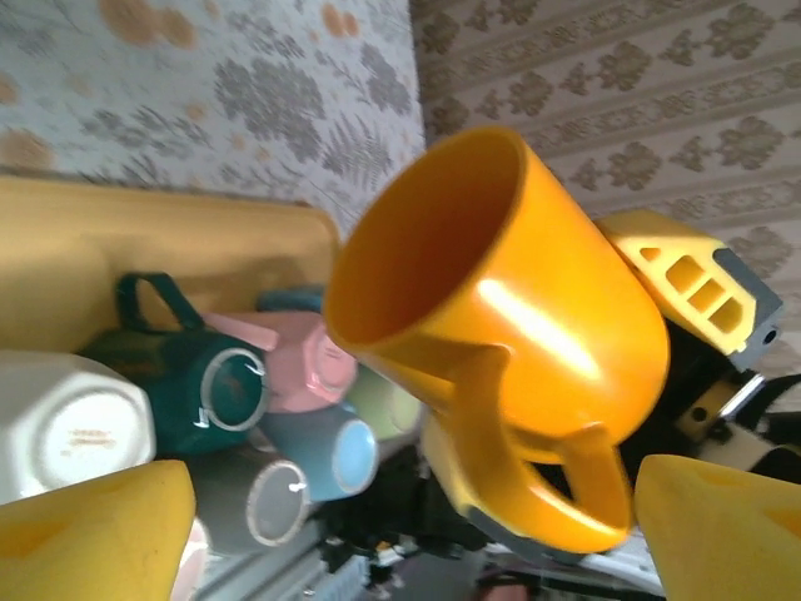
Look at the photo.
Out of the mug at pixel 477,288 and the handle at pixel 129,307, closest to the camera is the mug.
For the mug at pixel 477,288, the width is 7.9 centimetres.
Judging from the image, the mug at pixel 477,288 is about 11.4 centimetres long.
